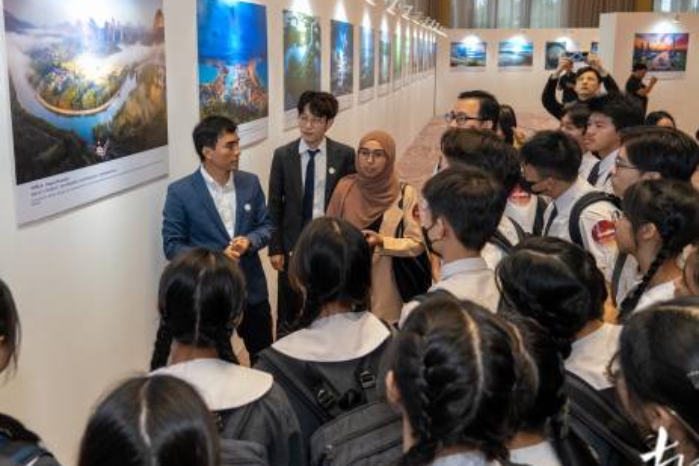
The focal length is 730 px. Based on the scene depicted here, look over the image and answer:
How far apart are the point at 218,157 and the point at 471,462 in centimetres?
287

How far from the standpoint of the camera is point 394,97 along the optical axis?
1532cm

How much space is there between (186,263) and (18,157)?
47.9 inches

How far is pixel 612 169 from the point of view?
4.88m

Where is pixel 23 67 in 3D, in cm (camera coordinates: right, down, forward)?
(-133, -68, 289)

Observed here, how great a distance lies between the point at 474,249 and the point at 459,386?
1.41m

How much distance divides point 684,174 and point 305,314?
2.47m

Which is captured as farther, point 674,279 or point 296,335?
point 674,279

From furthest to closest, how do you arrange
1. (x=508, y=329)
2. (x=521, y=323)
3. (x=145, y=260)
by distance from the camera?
(x=145, y=260)
(x=521, y=323)
(x=508, y=329)

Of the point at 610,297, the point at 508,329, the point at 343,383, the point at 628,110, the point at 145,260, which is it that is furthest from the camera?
the point at 628,110

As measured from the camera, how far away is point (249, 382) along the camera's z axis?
2.03 meters

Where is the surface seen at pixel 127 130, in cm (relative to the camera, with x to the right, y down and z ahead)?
(-118, -54, 379)

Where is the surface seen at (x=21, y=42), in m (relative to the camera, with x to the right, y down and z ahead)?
(-1.32, -0.77, 2.87)

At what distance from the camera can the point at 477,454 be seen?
148cm

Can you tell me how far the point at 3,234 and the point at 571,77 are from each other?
8.24m

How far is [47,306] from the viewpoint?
3183 mm

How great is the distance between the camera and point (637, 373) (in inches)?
64.4

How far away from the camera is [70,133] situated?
3.26 meters

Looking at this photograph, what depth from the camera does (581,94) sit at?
7.70m

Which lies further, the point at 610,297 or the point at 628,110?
the point at 628,110

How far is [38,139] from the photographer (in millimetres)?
3019

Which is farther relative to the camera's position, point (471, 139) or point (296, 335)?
point (471, 139)

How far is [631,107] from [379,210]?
2191 mm
